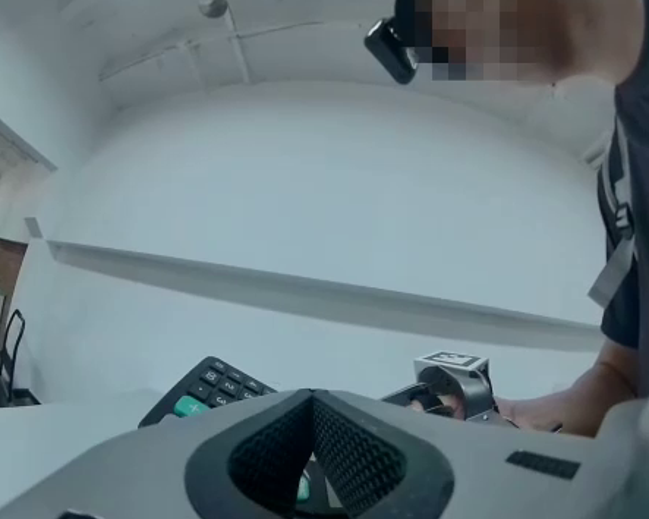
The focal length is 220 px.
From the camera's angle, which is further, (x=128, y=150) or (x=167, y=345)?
(x=128, y=150)

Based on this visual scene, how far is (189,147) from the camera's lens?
1.169 metres

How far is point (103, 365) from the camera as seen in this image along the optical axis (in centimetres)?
82.9

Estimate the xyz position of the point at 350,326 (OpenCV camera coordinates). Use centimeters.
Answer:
(11.7, 28.7, 92.7)

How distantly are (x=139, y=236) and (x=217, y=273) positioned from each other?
49.3 cm

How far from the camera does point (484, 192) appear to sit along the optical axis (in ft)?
3.283

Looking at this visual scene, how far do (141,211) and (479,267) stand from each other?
67.80 inches

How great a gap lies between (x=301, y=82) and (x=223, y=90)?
0.592m

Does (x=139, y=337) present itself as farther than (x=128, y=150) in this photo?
No

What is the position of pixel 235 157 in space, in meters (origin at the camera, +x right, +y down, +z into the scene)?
(-0.471, -0.563, 1.102)

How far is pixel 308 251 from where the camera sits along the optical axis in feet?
2.924

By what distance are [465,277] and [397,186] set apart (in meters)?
0.494

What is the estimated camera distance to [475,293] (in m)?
0.824

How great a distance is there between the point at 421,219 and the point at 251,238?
0.737m

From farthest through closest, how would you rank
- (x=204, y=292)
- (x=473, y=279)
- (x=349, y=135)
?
1. (x=349, y=135)
2. (x=204, y=292)
3. (x=473, y=279)

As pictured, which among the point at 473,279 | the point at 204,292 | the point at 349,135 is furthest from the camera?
the point at 349,135

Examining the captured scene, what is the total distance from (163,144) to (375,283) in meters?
1.583

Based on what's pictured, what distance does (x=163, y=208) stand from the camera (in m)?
1.007

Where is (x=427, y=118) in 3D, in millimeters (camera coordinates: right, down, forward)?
(624, -862, 1194)

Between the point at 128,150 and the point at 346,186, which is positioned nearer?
the point at 346,186

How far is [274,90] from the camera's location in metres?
1.336

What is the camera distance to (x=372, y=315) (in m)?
0.940

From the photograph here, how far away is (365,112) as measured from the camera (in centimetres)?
120.5
